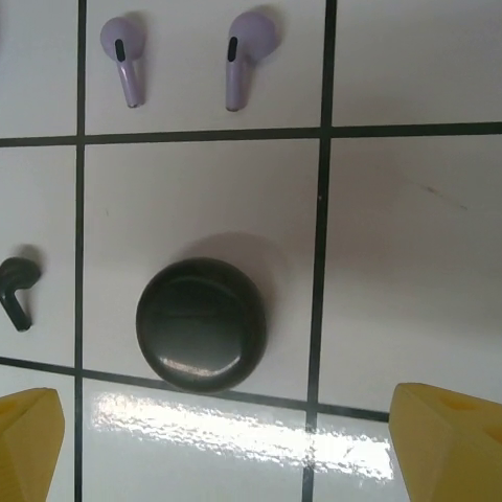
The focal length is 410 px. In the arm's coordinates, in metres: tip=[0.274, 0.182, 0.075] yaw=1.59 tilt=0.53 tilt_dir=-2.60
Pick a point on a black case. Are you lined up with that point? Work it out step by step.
Black case: at (201, 325)
Where the gripper would land: (267, 352)
Offset right in the picture ≈ -0.022 m
Offset up in the picture ≈ 0.010 m
Picture right, in the arm's axes = (cos(yaw), sin(yaw)) = (cos(1.59), sin(1.59)) = (-0.019, 1.000)
Picture up, in the arm's axes = (-sin(yaw), cos(yaw)) = (-1.000, -0.019)
Move = offset right * picture right + offset up * picture up = -0.022 * (-0.019, 1.000) + 0.010 * (-1.000, -0.019) = (-0.010, -0.022) m
Goal = tip + move = (0.274, 0.182) + (-0.010, -0.022) = (0.264, 0.160) m
Distance to move = sqrt((-0.010)^2 + (-0.022)^2) = 0.024 m
Lined up (within 0.02 m)? 0.024 >= 0.02, so no
